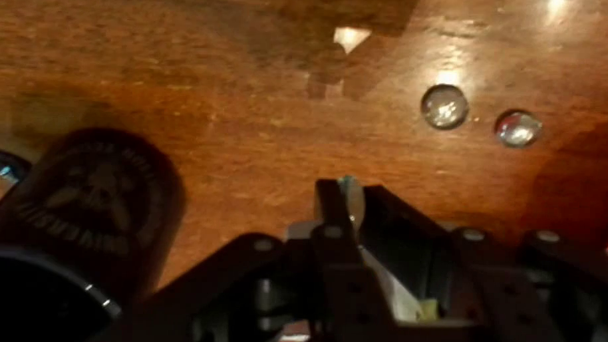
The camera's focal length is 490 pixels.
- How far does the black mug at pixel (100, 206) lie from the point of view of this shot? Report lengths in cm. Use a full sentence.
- The black mug at pixel (100, 206) sits 19.7 cm from the camera.
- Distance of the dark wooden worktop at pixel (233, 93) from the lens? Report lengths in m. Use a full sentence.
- The dark wooden worktop at pixel (233, 93) is at a depth of 0.230 m.
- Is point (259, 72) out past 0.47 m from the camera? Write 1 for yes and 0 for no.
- 0
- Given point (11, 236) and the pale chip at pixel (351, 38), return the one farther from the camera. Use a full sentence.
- For point (11, 236) versus the pale chip at pixel (351, 38), the deeper object is the pale chip at pixel (351, 38).
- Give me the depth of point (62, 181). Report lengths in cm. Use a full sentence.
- Looking through the camera, point (62, 181) is about 20.0 cm away.
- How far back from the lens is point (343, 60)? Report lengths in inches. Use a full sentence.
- Looking through the camera, point (343, 60) is about 8.7 in away.
